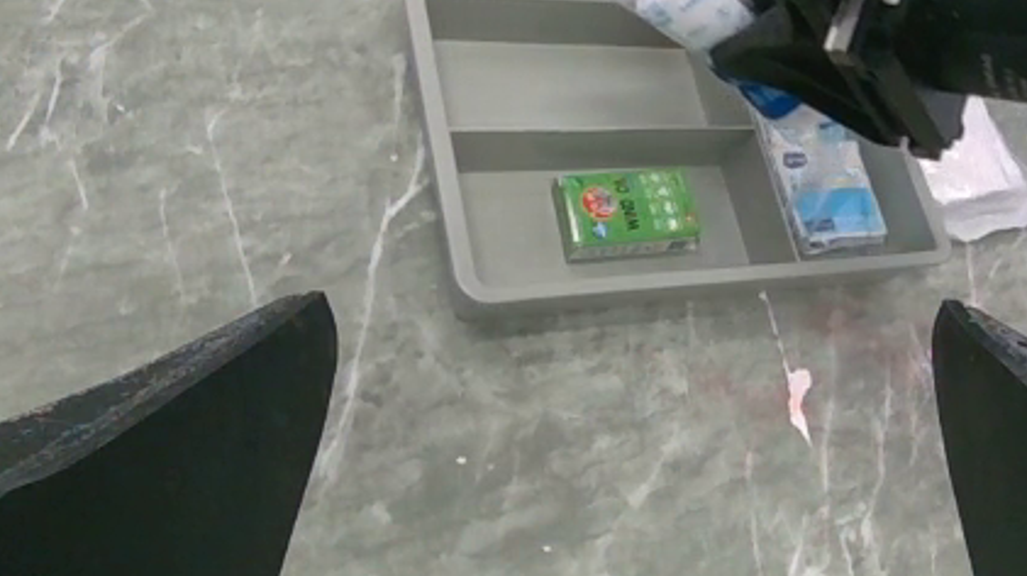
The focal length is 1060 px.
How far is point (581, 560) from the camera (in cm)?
38.5
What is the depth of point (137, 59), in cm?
40.1
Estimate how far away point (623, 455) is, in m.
0.41
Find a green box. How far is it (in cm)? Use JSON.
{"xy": [628, 211], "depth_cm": 43.8}
